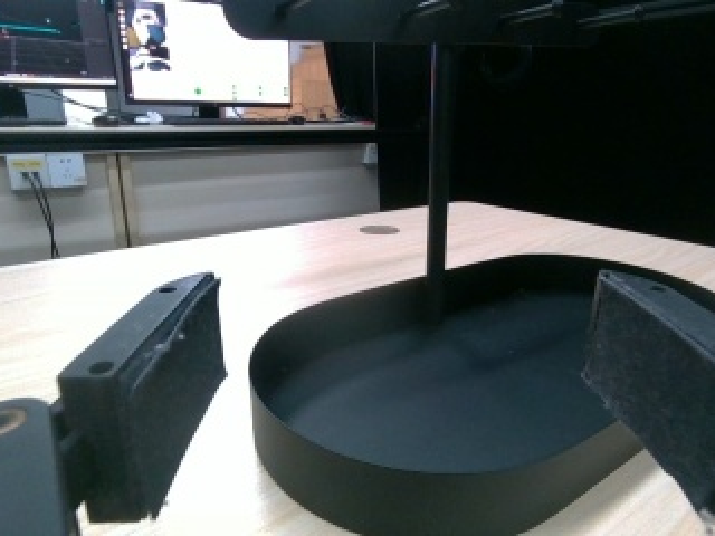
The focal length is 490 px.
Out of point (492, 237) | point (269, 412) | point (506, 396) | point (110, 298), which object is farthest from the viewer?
point (492, 237)

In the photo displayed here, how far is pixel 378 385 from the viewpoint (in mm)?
251

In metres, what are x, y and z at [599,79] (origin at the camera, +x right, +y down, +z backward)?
(0.511, -0.399, -1.015)

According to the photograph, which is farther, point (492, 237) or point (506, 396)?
point (492, 237)

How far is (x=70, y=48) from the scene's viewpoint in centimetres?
147.6

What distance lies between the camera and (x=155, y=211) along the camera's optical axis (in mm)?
1425

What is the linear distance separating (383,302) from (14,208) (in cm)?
131.3

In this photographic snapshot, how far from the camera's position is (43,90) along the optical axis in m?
1.532

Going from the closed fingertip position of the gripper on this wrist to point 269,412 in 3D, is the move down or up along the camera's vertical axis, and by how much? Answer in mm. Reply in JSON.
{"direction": "down", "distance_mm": 46}

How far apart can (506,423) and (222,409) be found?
0.134 meters

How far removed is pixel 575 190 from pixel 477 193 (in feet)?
0.976

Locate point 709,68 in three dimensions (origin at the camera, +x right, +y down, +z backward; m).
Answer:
(0.624, -0.355, -0.852)

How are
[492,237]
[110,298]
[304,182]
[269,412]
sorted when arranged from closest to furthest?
[269,412] → [110,298] → [492,237] → [304,182]

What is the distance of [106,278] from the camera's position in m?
0.414

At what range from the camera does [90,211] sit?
1.331 metres

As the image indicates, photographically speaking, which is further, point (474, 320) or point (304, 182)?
point (304, 182)

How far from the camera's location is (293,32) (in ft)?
0.764

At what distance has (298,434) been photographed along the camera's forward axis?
0.164 metres

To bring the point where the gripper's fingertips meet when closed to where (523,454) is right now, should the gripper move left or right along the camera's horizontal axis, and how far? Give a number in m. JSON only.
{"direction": "right", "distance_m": 0.059}

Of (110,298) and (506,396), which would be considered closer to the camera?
(506,396)

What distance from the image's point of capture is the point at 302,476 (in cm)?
16.9

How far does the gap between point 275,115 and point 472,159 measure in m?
0.900

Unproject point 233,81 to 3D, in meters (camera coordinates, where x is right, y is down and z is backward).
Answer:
(-0.446, -0.671, -1.730)

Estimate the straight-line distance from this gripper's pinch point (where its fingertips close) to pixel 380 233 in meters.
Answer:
0.459

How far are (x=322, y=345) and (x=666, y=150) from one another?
0.932 metres

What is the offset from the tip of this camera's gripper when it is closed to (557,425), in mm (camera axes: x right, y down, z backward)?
(80, 65, -106)

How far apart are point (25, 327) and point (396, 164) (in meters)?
1.406
